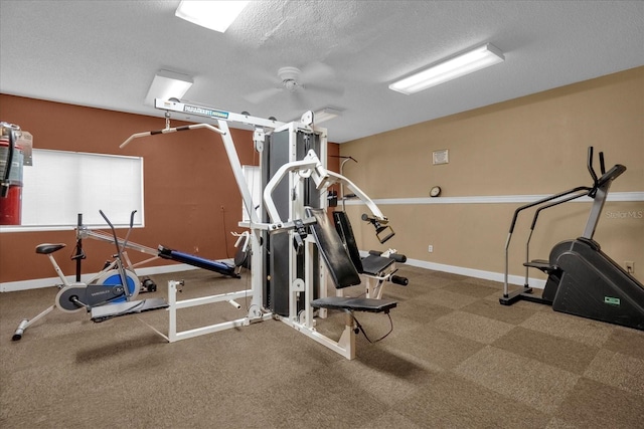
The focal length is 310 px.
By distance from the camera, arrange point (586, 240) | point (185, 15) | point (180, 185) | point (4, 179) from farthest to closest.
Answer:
point (180, 185) > point (586, 240) > point (185, 15) > point (4, 179)

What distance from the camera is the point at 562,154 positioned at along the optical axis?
3934 millimetres

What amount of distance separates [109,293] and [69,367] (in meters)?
1.05

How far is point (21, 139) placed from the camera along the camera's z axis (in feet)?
4.76

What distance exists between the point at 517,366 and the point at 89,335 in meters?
3.47

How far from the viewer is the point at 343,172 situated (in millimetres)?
7207

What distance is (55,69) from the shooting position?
3.30 m

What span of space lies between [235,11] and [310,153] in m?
1.17

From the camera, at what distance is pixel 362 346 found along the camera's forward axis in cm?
252

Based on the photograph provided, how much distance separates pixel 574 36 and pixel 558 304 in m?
2.55

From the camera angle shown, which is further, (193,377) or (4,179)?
(193,377)

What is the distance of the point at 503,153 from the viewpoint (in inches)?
177

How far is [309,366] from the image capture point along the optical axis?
2191 millimetres

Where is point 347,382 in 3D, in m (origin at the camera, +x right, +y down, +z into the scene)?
(0.16, 1.08, 1.99)

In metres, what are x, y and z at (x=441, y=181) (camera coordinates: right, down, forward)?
(2.01, -0.56, 5.25)

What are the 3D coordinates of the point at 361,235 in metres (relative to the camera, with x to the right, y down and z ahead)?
(0.87, 0.46, 6.83)

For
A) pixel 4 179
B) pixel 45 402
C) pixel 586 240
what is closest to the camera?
pixel 4 179

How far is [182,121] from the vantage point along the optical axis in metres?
5.33

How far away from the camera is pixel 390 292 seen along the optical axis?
13.4 feet

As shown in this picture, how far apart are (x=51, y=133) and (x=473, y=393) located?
18.6ft

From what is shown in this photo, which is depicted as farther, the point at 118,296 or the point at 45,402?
the point at 118,296

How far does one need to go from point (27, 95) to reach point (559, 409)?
6.26 meters

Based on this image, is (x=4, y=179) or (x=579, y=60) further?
(x=579, y=60)
